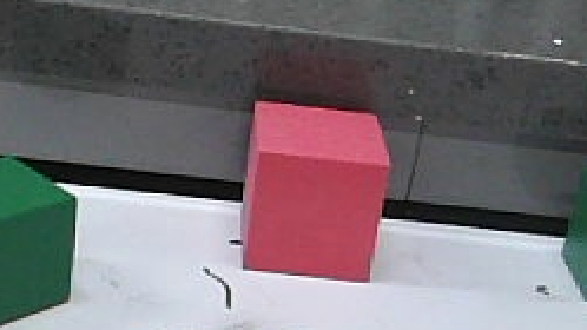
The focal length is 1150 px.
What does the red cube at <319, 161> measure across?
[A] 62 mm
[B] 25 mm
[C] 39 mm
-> [A] 62 mm
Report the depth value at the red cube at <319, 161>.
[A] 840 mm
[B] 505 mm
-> [B] 505 mm
